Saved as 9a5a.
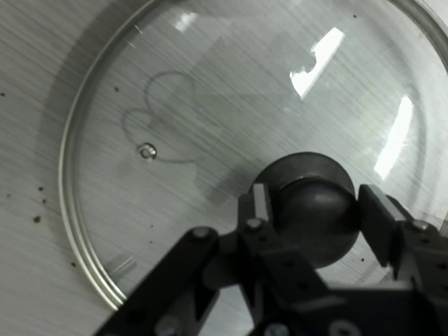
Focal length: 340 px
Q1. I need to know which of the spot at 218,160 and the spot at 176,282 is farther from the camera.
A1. The spot at 218,160.

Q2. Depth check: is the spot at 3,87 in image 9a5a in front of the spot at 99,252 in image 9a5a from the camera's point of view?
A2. Yes.

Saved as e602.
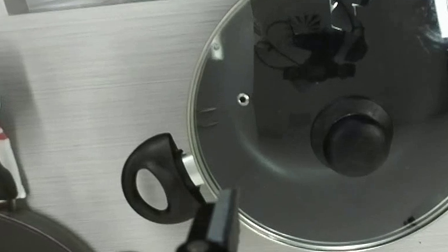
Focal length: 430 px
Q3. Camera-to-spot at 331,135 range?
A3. 290 mm.

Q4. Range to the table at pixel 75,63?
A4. 463 mm.

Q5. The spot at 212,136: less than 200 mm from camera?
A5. No.

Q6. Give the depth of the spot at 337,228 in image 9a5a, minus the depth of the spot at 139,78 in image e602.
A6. -299 mm.

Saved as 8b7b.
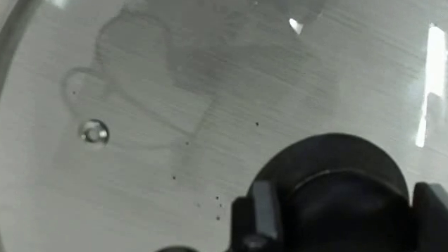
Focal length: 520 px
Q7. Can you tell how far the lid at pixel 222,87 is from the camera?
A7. 372 mm.

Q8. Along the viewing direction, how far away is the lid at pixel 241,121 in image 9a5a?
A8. 204 mm.

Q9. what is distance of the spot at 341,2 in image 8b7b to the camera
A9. 349 mm.

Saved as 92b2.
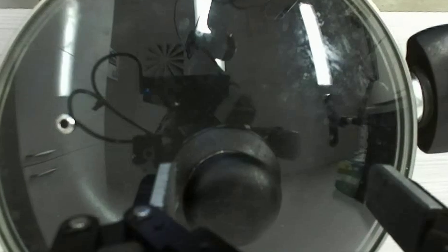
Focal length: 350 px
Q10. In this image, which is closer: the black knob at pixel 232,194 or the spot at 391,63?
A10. The black knob at pixel 232,194.

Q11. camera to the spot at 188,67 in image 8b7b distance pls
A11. 363 mm.

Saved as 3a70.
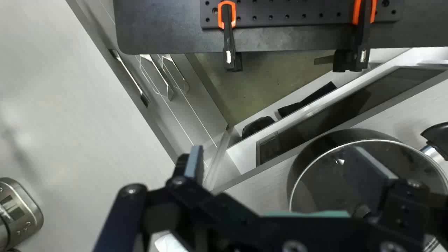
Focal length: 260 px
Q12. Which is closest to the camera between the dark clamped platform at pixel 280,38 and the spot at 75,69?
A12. The dark clamped platform at pixel 280,38.

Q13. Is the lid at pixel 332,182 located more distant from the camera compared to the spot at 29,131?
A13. No.

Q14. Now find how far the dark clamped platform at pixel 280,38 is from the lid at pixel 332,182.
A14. 277 mm.

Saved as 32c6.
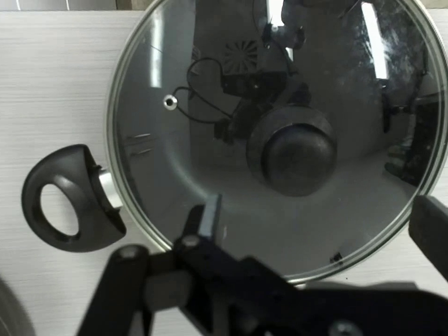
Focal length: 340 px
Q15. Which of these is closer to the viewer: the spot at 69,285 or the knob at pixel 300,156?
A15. The knob at pixel 300,156.

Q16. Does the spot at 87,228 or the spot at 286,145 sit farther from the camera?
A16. The spot at 87,228.

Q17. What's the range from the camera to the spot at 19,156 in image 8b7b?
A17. 391 mm.

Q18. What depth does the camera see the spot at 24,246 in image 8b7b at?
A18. 421 mm.

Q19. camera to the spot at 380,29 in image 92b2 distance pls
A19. 198 mm.

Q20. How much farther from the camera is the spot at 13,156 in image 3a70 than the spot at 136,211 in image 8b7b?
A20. 247 mm.

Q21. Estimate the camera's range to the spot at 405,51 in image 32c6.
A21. 224 mm.

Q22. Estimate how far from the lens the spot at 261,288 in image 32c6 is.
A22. 87 mm.

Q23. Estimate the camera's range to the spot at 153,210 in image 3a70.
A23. 108 mm.

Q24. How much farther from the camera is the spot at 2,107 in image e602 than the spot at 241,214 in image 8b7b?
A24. 346 mm.

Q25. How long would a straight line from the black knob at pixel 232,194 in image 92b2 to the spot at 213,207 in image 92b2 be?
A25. 10 mm.

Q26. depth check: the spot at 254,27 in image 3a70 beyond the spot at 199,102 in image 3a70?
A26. No.

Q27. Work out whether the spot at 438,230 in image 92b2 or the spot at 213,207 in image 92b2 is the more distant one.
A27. The spot at 213,207 in image 92b2.

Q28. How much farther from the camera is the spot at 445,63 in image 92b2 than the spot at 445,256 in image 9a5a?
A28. 121 mm.

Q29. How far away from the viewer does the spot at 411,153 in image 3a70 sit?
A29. 400 mm.

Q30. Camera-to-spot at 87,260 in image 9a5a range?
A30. 209 mm.

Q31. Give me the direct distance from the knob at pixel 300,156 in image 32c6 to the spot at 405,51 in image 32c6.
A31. 110 mm.

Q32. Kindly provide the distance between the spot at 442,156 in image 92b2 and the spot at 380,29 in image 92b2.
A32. 233 mm.

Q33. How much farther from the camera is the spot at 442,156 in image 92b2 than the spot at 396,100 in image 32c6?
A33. 129 mm.

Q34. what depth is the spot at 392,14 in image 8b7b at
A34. 350 mm.

